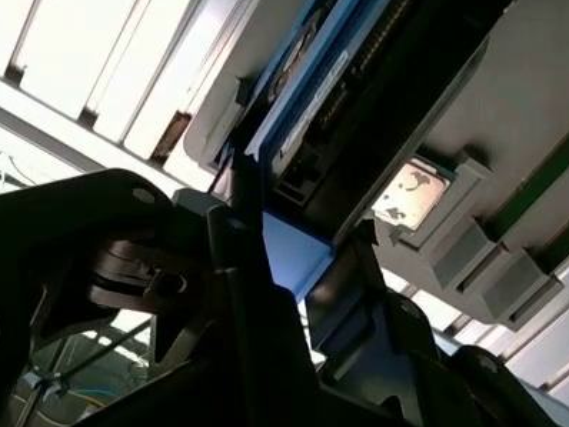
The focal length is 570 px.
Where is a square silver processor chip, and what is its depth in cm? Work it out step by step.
Position in the image: (415, 190)
Opposite edges: (390, 223), (432, 167)
Size in the image = sqrt((432 - 390)^2 + (223 - 167)^2) = 70 px
True size: about 3.3 cm
Distance from the camera = focal length * true size / size in the image = 570 * 3.3 / 70 = 26.9 cm
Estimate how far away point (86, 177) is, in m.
0.106
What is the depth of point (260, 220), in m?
0.118
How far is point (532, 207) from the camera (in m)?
0.280
